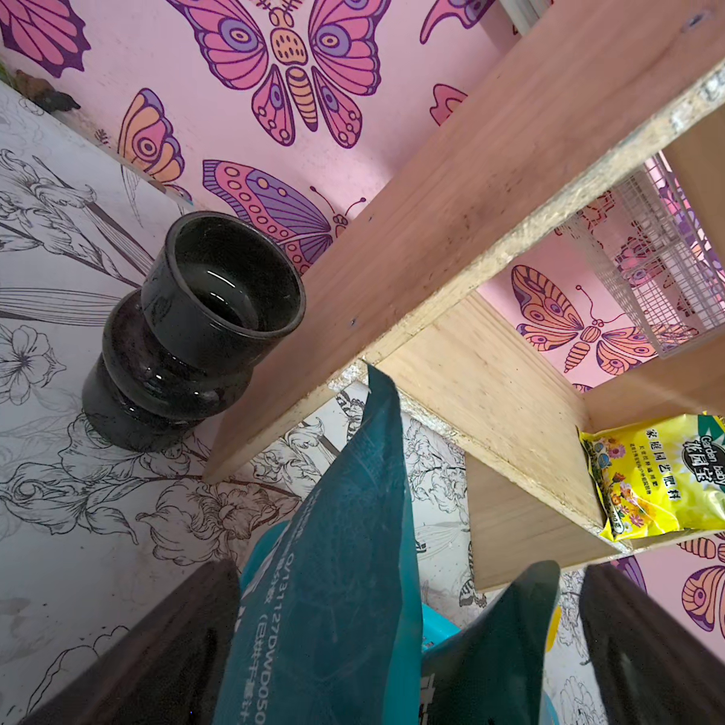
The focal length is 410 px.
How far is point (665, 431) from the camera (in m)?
0.43
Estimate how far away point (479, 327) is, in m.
0.40
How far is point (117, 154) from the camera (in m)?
0.48
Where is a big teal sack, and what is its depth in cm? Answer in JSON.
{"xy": [484, 668], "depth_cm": 13.8}
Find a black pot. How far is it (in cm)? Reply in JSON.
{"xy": [182, 328], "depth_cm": 23.5}
